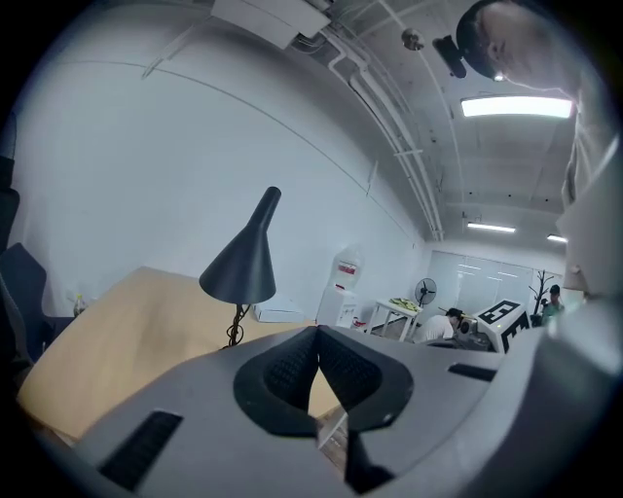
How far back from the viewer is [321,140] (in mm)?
1310

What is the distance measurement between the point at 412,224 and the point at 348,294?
2769mm

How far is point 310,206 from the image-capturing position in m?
1.338

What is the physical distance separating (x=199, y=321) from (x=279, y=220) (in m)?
0.913

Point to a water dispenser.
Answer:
(343, 288)

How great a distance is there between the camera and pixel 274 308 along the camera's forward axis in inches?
26.54

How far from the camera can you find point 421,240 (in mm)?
3803

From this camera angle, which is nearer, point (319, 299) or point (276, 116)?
point (276, 116)

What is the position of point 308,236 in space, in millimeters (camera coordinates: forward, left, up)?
(1371, 41, 121)

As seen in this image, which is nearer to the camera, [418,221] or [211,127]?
[211,127]

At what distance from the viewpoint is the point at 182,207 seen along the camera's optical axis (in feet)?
2.464

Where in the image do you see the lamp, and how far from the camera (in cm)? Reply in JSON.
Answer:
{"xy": [240, 270], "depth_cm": 22.7}

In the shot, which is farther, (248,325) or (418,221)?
(418,221)

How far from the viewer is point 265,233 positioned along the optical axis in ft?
0.987

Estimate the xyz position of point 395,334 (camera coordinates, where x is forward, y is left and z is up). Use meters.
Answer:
(2.637, -1.773, -1.807)

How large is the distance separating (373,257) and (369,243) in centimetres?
25.5

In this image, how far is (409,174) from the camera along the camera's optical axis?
190.5cm

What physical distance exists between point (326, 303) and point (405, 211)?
257.4cm

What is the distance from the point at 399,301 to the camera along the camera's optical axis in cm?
198.0
